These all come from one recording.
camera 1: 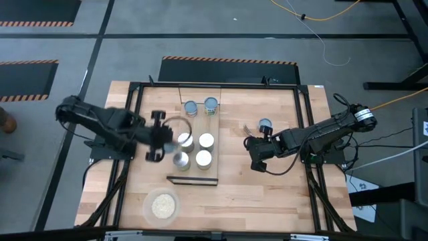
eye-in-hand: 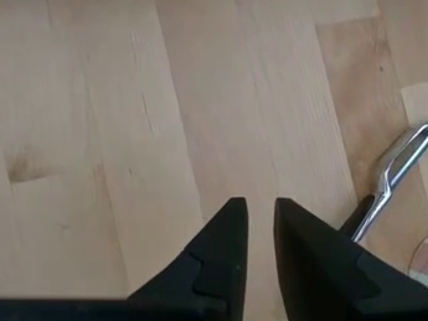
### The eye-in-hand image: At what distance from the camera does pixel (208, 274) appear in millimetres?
Around 62 millimetres

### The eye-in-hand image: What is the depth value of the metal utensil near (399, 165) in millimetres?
Around 242 millimetres

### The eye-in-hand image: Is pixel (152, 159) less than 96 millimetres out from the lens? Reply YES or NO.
NO

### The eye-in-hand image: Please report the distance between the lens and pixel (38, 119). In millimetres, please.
Around 217 millimetres

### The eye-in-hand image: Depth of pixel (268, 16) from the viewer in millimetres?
Around 242 millimetres

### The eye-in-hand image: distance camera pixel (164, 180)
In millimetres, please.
Around 226 millimetres

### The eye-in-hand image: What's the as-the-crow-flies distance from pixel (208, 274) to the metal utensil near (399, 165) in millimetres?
Around 214 millimetres

